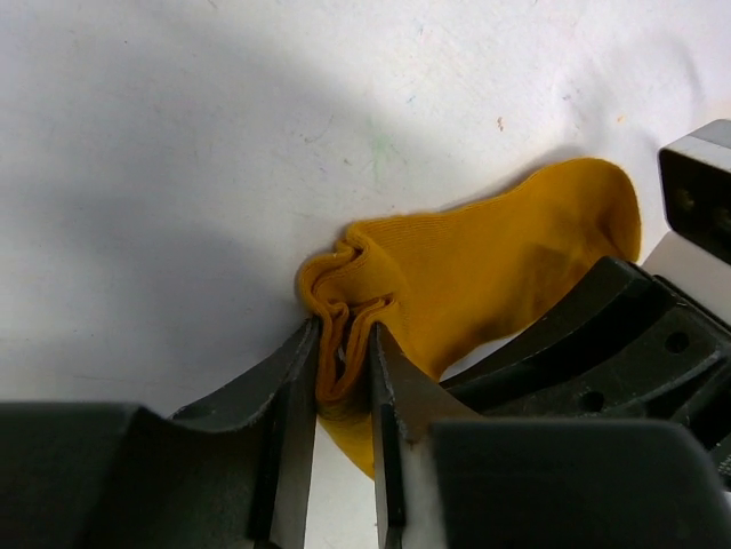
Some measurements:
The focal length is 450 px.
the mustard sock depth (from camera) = 19 cm.
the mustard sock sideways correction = Right: 5 cm.
